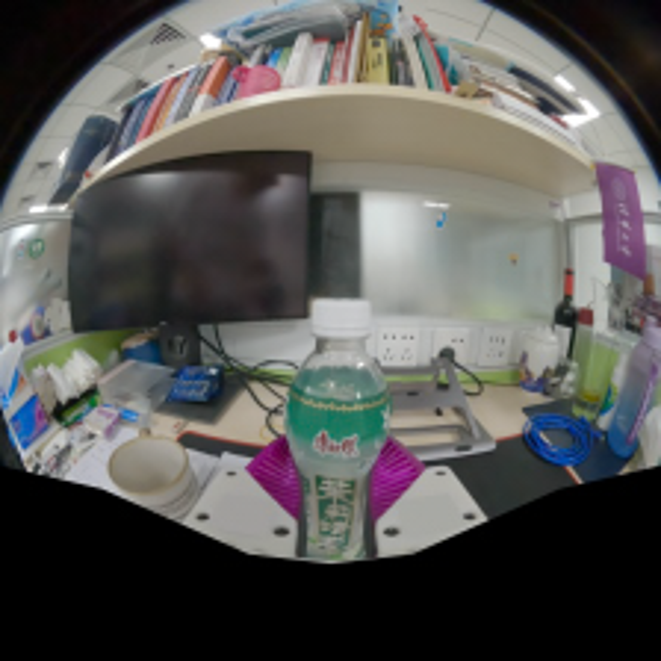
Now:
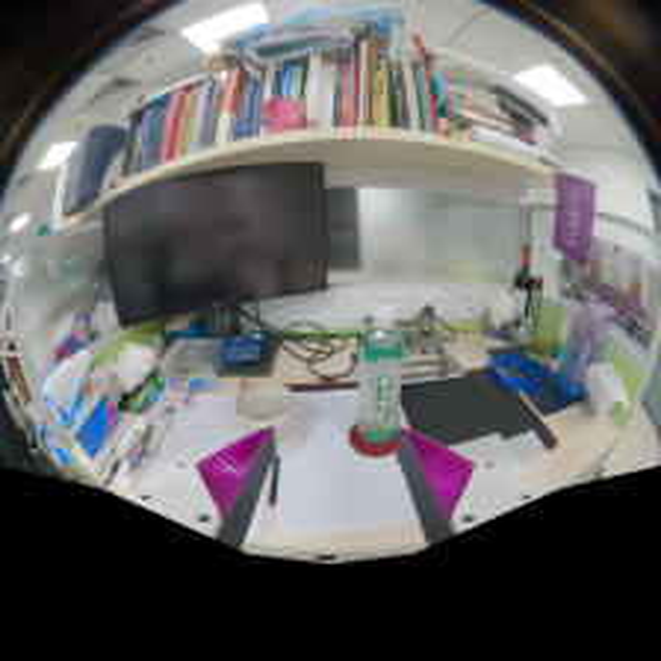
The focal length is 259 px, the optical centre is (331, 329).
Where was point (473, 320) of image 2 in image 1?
[506, 368]
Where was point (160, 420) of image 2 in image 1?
[79, 443]
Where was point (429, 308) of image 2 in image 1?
[448, 351]
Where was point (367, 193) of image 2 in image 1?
[370, 198]
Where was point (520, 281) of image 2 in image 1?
[562, 316]
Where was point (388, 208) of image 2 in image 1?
[396, 219]
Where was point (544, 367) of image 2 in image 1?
[592, 425]
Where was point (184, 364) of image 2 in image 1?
[120, 388]
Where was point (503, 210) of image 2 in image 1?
[537, 228]
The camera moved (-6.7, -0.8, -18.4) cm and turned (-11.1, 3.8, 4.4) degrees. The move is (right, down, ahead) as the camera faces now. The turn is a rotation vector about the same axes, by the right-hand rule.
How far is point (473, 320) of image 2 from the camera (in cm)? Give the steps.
Same point in image 1: (506, 368)
Lens distortion: too large to triangulate
Depth ≈ 71.4 cm
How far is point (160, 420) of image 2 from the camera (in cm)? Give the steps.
Same point in image 1: (79, 443)
Lens distortion: too large to triangulate
Depth ≈ 39.7 cm
